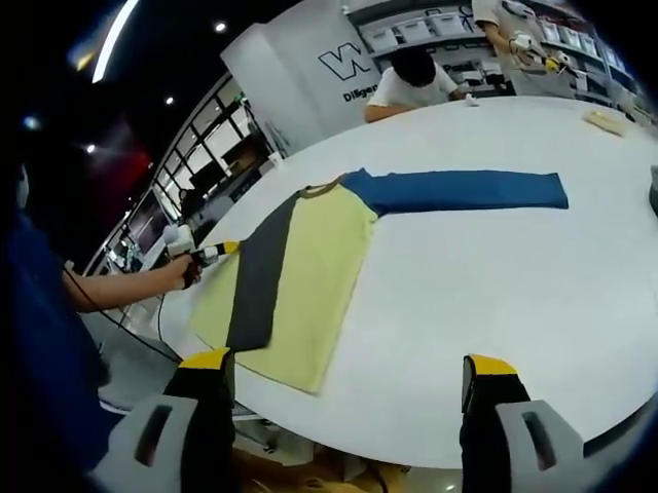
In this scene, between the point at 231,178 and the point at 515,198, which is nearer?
the point at 515,198

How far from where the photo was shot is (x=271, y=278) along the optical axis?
33.8cm

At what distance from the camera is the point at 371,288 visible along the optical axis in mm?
236

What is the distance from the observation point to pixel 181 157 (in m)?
3.747

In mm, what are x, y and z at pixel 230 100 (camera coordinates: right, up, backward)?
(-1983, 2826, -2828)

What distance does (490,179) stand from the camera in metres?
0.261

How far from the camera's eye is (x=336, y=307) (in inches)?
9.32

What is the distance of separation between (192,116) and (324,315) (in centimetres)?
494.9

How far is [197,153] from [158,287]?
193.95 inches

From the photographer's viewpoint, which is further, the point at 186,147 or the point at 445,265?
the point at 186,147

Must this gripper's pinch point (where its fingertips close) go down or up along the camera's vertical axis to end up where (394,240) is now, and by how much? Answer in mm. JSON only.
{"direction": "up", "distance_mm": 74}

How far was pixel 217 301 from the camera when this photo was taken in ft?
1.236

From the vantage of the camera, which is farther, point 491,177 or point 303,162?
point 303,162

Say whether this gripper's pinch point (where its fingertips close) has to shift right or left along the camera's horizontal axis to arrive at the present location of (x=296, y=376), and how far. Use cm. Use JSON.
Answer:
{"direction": "left", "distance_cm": 5.5}

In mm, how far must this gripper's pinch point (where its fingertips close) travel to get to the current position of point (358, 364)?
67

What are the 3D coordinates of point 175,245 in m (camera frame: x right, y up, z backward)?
(-0.372, 0.021, -0.389)

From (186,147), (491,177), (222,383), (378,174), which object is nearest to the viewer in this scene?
(222,383)

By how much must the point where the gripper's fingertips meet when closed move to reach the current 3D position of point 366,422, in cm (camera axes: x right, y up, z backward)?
(1.0, -7.8, -0.7)

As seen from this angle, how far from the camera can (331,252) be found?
0.314 m

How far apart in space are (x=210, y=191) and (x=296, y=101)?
1.748 metres

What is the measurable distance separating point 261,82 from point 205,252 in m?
2.728

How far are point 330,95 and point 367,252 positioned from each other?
2.765m

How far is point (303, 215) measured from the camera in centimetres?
45.3

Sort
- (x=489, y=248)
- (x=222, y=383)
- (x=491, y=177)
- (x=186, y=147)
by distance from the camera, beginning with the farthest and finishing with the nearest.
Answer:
(x=186, y=147) → (x=491, y=177) → (x=489, y=248) → (x=222, y=383)

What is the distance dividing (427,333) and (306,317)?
0.137 metres

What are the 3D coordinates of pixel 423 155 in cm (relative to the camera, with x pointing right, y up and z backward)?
(18.5, 22.2, -42.3)

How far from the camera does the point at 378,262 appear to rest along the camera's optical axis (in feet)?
0.851
